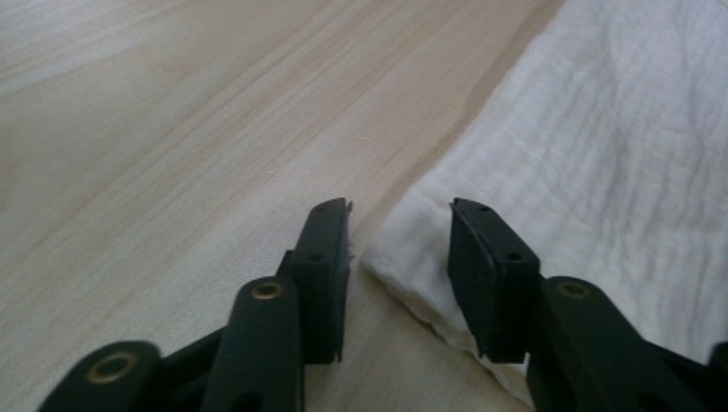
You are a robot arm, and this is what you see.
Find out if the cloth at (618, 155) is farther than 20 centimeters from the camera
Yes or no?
no
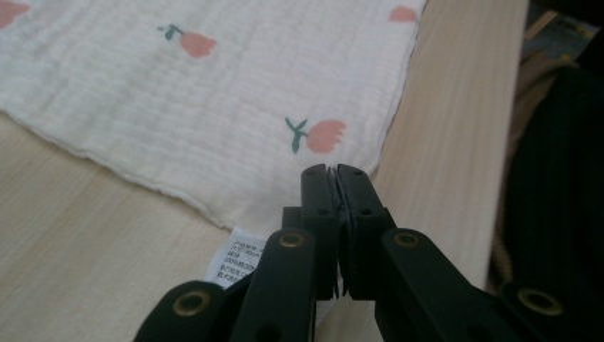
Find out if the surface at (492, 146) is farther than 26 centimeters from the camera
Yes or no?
no
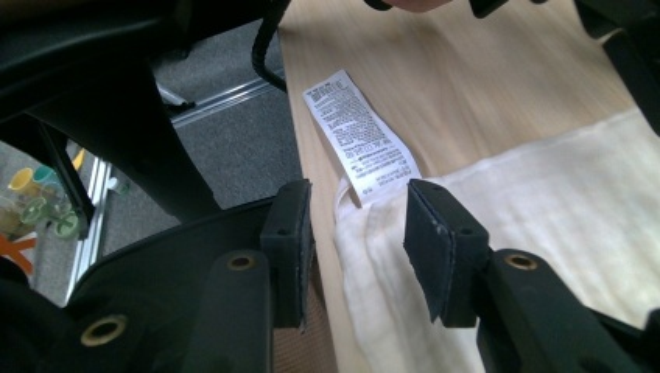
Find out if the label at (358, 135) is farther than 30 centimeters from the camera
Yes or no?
no
